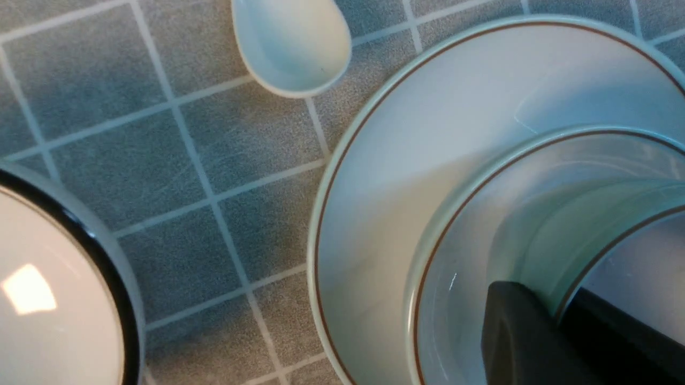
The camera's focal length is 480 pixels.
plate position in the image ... <401, 134>
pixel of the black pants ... Black pants not found.
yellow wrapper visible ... No.
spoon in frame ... Yes.
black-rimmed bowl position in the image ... <54, 299>
